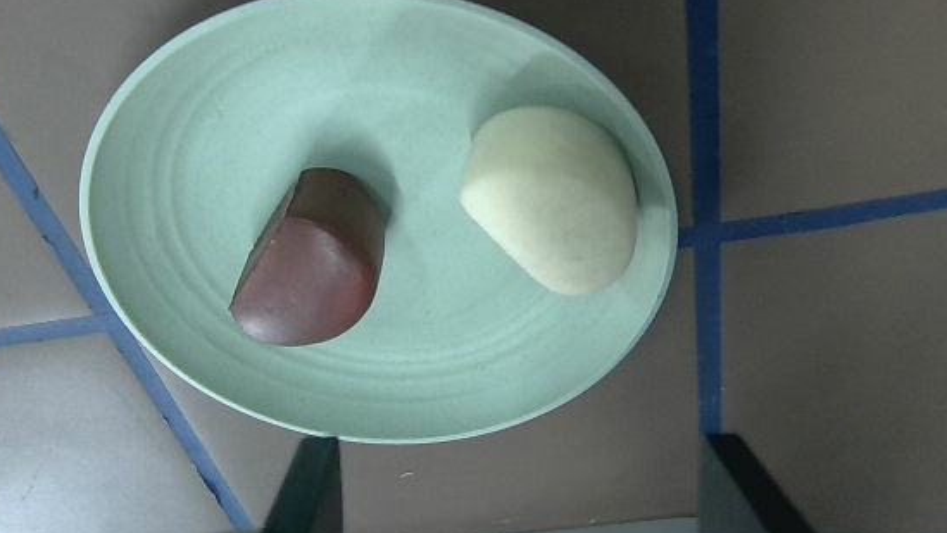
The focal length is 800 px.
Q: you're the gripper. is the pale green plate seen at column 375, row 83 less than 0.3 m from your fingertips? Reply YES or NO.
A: YES
